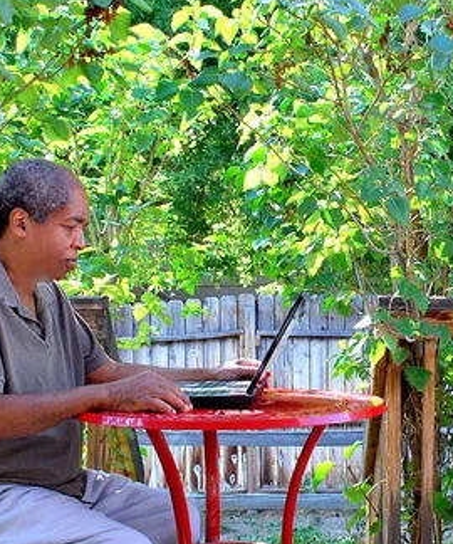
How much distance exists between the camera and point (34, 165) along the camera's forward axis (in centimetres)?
279

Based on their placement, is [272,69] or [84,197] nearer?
[84,197]

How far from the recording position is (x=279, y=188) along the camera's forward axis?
12.8 ft

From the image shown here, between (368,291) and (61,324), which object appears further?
(368,291)

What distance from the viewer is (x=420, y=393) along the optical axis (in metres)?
3.98

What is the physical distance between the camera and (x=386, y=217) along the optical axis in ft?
12.4

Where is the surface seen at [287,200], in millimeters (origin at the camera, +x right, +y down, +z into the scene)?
(196, -228, 3935)

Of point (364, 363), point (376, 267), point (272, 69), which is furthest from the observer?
point (376, 267)

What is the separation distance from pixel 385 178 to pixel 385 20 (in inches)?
19.4

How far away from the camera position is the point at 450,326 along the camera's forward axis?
150 inches

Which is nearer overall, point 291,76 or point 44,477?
point 44,477

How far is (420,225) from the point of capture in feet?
13.8

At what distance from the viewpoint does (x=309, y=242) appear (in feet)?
12.7

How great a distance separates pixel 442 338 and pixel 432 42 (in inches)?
40.7

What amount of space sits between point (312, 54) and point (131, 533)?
1.60 meters

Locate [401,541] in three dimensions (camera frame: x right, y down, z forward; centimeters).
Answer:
(58, 89, 401)

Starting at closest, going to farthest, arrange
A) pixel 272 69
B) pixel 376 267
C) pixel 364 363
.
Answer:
pixel 272 69
pixel 364 363
pixel 376 267

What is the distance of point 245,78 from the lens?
10.5 feet

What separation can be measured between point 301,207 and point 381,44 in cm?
53

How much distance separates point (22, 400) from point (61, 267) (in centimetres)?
39

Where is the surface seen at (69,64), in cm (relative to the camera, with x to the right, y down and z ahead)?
(-43, -56, 334)

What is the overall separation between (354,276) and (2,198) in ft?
5.37

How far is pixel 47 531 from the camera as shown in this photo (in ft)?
8.28
